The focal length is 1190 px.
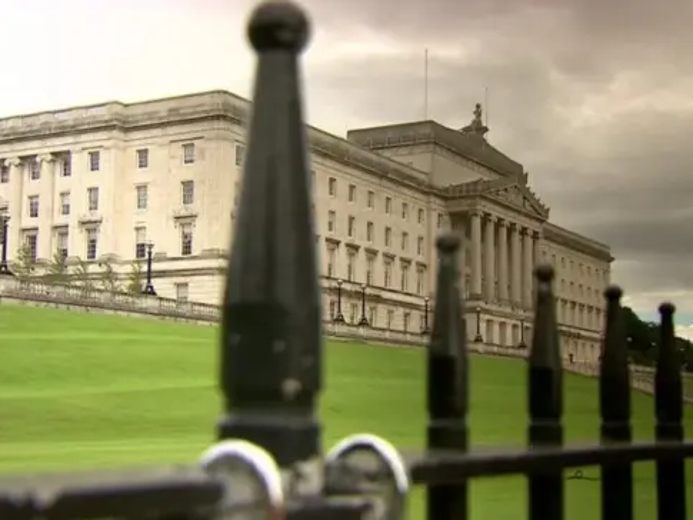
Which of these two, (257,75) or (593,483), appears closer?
(257,75)

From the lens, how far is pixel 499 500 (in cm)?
804

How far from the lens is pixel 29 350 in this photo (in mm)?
24107

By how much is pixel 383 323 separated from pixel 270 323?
72622mm

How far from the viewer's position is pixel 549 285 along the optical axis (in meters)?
2.64

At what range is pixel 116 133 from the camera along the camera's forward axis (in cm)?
6526

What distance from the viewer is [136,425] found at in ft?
53.1

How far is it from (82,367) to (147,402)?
454cm

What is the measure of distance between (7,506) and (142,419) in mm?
16074

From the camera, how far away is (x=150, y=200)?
65.4 meters

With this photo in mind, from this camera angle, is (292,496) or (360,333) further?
(360,333)

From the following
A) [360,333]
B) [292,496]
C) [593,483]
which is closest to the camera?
[292,496]

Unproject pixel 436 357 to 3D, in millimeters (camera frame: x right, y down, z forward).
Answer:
(168, 183, 2232)

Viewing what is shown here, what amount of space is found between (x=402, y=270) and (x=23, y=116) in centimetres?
2587

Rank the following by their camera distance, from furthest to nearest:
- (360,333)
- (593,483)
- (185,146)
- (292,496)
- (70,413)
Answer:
(185,146) → (360,333) → (70,413) → (593,483) → (292,496)

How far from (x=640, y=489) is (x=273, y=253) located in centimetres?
744

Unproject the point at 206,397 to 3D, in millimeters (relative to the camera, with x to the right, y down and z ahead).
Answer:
(-2299, 2264, 19510)

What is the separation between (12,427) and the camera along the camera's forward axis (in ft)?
49.2

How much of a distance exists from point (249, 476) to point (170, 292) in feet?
204

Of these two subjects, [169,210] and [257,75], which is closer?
[257,75]

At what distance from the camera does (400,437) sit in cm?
1224

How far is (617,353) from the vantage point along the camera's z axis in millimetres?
3044

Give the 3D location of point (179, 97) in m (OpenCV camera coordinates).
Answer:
(-9.05, -8.78, 64.29)
